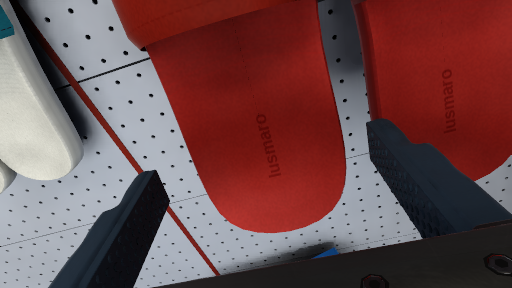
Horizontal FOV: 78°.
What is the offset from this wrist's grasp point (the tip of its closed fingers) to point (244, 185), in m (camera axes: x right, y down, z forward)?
(-0.009, 0.015, 0.031)

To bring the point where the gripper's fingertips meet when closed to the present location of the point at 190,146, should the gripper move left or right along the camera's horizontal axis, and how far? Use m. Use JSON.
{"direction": "left", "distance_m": 0.039}

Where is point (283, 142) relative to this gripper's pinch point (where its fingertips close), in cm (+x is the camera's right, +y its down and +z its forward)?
(1.2, -1.0, 2.1)

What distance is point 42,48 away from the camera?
0.304 meters

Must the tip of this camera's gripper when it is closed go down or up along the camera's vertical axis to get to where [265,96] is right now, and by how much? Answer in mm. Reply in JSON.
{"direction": "up", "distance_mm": 35}

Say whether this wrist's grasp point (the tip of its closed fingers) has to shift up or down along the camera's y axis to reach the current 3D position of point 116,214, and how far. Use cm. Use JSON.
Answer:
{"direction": "down", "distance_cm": 1.8}

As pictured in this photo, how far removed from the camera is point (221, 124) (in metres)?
0.172

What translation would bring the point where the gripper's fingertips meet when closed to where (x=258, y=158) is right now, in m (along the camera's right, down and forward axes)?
(-0.001, -0.001, 0.025)

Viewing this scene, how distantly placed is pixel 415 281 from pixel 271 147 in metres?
0.125

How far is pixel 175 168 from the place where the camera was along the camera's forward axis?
406mm

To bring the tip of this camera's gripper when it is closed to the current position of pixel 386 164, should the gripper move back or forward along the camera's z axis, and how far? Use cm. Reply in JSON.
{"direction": "back", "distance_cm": 3.1}

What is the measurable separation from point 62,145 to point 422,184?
31.1cm

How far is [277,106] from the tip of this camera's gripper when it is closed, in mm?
34

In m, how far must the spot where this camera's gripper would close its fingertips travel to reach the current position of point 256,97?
0.037

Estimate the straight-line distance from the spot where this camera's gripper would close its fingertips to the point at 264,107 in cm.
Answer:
3.3

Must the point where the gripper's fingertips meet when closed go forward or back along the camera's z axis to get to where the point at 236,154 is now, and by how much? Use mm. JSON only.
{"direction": "forward", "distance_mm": 25}

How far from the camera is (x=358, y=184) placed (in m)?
0.437

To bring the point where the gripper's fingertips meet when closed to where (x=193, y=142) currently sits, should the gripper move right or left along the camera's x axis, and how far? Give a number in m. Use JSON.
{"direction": "left", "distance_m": 0.037}

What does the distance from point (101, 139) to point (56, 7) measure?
0.148 m

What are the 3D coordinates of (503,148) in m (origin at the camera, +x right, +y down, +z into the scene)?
(0.147, 0.003, 0.188)
